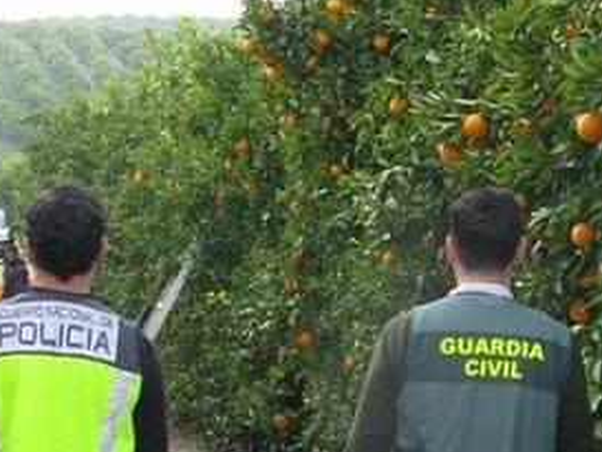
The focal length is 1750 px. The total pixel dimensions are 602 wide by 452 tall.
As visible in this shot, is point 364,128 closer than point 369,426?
No

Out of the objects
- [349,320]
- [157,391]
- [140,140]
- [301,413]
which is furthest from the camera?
[140,140]

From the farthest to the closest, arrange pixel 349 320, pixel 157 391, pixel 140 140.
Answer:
pixel 140 140 > pixel 349 320 > pixel 157 391

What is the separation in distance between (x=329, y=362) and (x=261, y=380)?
1568 millimetres

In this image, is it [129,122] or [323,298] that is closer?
[323,298]

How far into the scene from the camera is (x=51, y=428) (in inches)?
166

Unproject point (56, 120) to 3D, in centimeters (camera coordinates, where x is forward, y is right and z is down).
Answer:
(3117, -426, -185)

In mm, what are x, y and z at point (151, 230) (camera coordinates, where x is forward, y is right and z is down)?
(16433, -1381, 43)

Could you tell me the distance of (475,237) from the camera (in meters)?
4.44

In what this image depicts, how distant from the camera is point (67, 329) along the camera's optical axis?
4.26 m

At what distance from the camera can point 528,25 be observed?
20.8ft

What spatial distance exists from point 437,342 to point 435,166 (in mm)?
3244

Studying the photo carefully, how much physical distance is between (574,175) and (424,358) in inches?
67.8

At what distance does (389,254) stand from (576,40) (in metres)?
2.51

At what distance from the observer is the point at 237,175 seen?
43.1 feet

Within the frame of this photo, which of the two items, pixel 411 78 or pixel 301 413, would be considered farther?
pixel 301 413

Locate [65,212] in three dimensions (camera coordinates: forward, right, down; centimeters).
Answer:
(432, -57, -3)

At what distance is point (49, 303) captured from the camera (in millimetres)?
4307

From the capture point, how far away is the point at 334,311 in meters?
9.15

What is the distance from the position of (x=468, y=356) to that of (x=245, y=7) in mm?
7016

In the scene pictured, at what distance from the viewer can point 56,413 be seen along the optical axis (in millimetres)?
4214

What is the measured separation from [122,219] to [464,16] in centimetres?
1044

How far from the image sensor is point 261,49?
11030 millimetres
